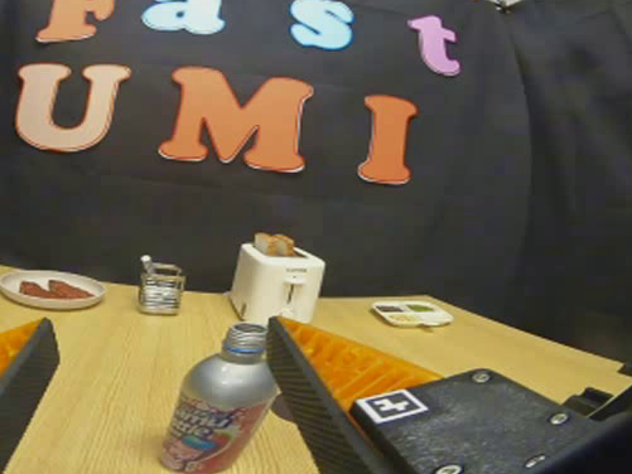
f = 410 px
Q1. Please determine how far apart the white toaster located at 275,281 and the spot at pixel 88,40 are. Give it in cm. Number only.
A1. 72.1

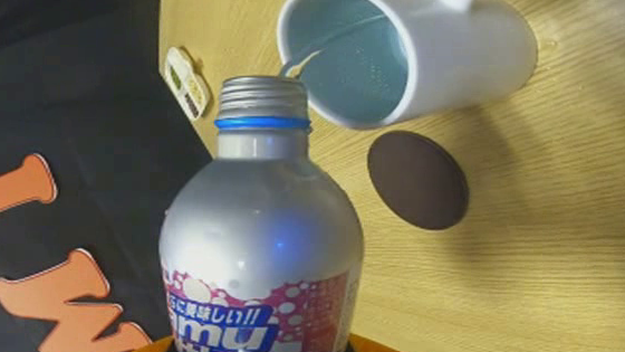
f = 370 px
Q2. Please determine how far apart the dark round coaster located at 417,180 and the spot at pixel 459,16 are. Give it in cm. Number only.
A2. 14.4

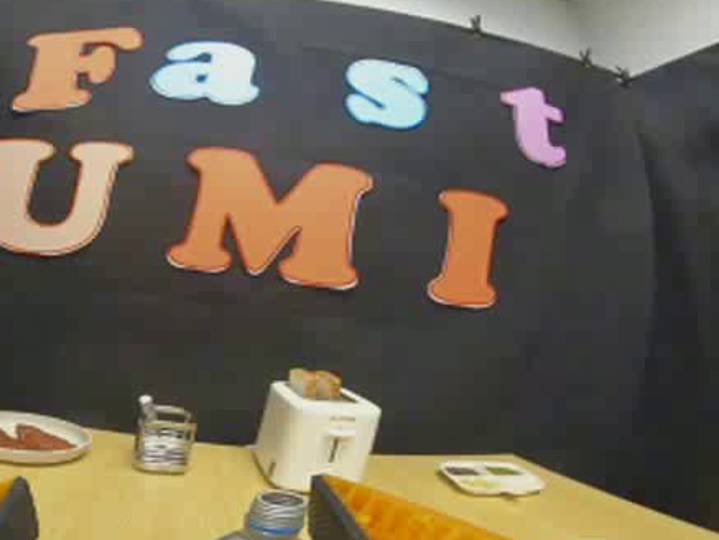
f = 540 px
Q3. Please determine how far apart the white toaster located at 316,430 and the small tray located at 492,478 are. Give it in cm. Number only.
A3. 35.0

